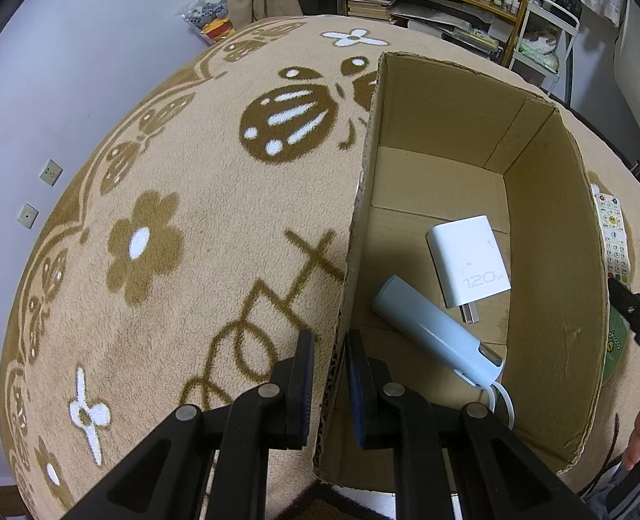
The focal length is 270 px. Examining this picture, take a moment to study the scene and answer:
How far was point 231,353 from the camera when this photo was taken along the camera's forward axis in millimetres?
195

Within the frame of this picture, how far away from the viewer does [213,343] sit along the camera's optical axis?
19.8 centimetres

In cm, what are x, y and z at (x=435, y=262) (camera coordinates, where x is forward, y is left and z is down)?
(18.9, -8.6, 0.1)

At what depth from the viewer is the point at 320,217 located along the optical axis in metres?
0.22

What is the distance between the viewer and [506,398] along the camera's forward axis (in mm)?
147

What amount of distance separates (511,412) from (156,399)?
0.29 m

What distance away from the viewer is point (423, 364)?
175mm

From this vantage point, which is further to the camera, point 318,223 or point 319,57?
point 319,57

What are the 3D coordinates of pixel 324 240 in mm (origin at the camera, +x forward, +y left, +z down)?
(215, -4, -15)

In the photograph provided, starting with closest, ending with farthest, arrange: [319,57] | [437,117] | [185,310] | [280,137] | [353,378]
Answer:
[353,378] < [437,117] < [185,310] < [280,137] < [319,57]

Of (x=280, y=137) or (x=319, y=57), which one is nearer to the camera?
(x=280, y=137)

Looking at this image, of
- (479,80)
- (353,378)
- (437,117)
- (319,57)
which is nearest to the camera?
(353,378)

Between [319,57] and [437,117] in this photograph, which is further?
[319,57]

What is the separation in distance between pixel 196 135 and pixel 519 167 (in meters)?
0.34

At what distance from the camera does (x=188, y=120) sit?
28.7cm

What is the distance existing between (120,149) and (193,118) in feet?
0.48

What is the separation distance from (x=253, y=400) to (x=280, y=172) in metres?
0.21

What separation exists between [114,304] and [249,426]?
0.801 ft

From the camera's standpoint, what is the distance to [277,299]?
0.20m

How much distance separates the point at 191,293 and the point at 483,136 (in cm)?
28.3

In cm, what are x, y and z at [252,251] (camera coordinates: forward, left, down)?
(21.7, 5.5, -0.7)

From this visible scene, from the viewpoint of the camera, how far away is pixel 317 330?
0.20 metres

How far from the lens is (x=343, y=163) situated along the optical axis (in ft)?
0.77
